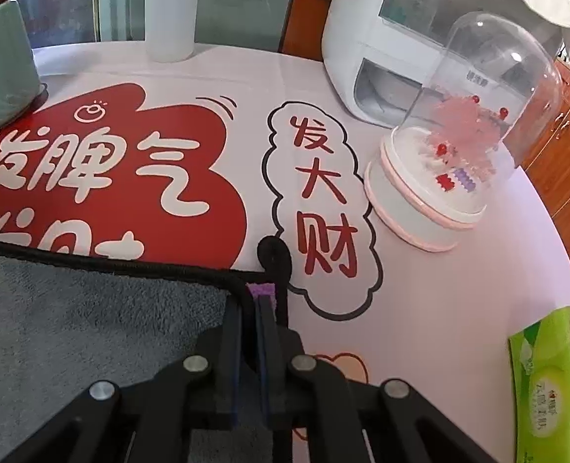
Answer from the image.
Question: Can you tell if pixel (198, 38) is closer to the camera than pixel (68, 347)?
Answer: nope

Question: Is it the case that pixel (462, 287) is closer to the camera than pixel (150, 349)?
Answer: nope

Question: Range to pixel (420, 35)? A rough figure will do.
Answer: 8 in

